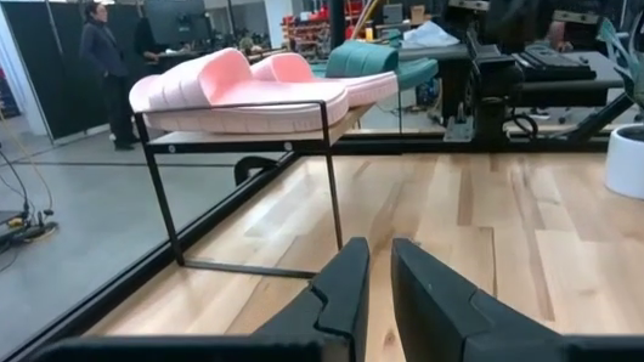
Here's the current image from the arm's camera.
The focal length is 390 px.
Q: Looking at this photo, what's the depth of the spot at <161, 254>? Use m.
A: The depth of the spot at <161, 254> is 0.427 m.
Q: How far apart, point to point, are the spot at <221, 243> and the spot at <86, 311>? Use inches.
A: As the crow flies, the spot at <221, 243> to the spot at <86, 311> is 5.5 in.
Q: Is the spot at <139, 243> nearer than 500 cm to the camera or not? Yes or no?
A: yes
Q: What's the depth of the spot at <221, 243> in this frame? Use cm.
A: The spot at <221, 243> lies at roughly 44.6 cm from the camera.
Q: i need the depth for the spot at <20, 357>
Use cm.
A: In camera coordinates, the spot at <20, 357> has a depth of 31.8 cm.
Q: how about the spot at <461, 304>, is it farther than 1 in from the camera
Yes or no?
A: yes
